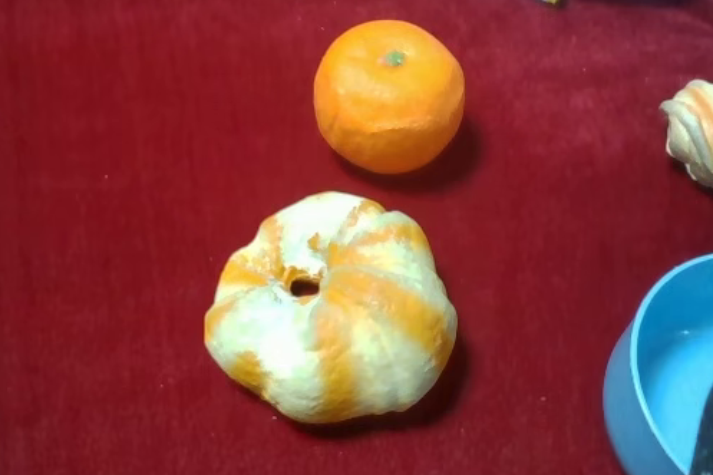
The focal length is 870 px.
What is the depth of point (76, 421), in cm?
36.6
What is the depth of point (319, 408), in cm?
34.6
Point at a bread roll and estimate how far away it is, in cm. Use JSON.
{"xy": [333, 307], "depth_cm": 34.8}
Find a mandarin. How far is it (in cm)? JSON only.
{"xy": [390, 96], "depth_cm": 39.6}
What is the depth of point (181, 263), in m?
0.41
